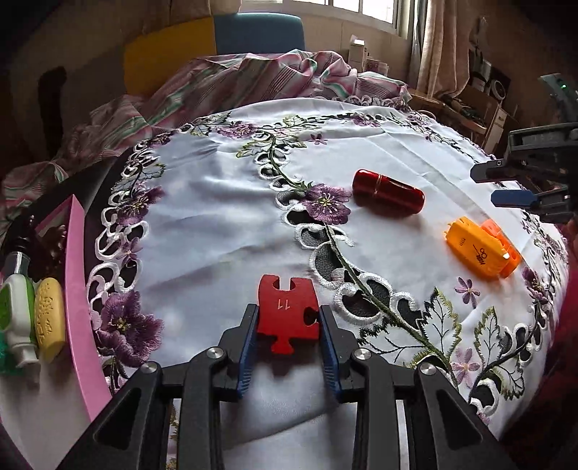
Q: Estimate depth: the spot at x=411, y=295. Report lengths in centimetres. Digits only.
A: 13.6
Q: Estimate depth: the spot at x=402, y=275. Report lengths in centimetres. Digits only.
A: 14.7
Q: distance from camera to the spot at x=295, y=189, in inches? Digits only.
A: 8.1
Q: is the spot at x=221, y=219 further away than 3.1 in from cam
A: yes
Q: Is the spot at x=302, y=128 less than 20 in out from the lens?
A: yes
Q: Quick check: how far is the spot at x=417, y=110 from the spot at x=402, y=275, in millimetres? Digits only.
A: 1066
